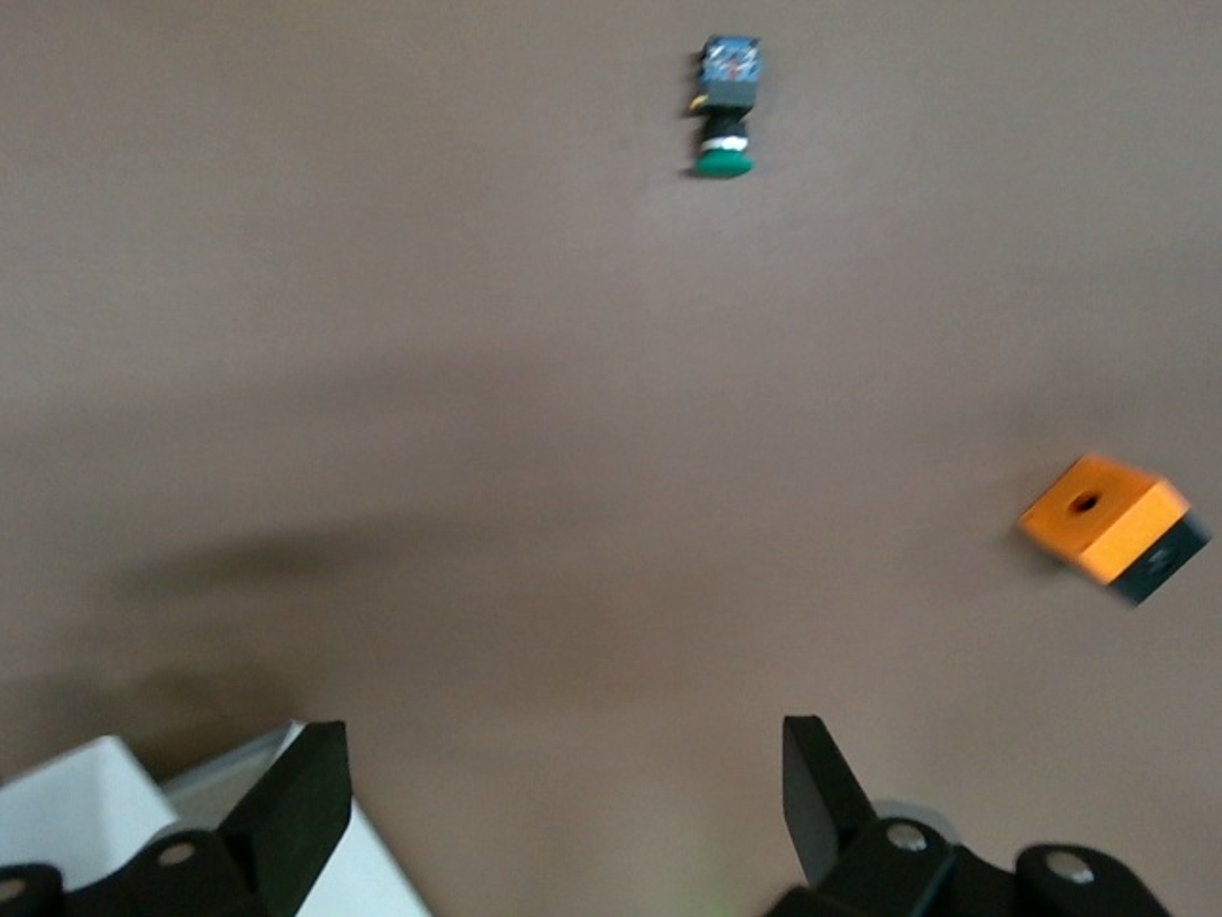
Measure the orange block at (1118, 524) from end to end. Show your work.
True size ≈ 8.1 cm
Edges: (1076, 566), (1163, 480)
Size in pixels = sqrt((1163 - 1076)^2 + (566 - 480)^2) = 122 px
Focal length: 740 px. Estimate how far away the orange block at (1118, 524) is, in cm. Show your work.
Depth = focal length * true size / size in pixels = 740 * 8.1 / 122 = 49.1 cm
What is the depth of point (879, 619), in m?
0.60
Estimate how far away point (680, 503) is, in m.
0.56
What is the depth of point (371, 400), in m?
0.52
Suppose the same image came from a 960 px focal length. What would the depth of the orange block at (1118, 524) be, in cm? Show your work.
Depth = focal length * true size / size in pixels = 960 * 8.1 / 122 = 63.7 cm
